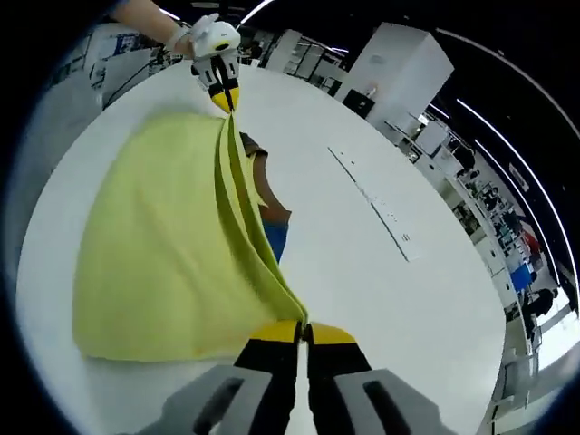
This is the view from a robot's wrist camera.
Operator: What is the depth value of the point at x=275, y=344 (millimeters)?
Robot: ~79 mm
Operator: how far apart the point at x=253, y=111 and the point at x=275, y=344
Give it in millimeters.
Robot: ~469 mm
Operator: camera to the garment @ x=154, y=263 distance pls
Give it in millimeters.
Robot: ~115 mm
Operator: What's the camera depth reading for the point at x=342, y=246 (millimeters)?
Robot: ~220 mm
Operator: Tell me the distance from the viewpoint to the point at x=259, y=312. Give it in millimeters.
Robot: ~129 mm
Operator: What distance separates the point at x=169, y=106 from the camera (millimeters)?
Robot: ~272 mm
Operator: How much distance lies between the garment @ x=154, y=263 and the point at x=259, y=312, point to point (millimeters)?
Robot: ~91 mm
